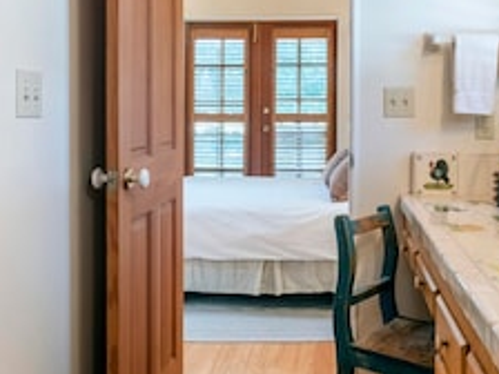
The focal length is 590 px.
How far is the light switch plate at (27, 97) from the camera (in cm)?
141.5
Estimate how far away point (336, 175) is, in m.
3.711
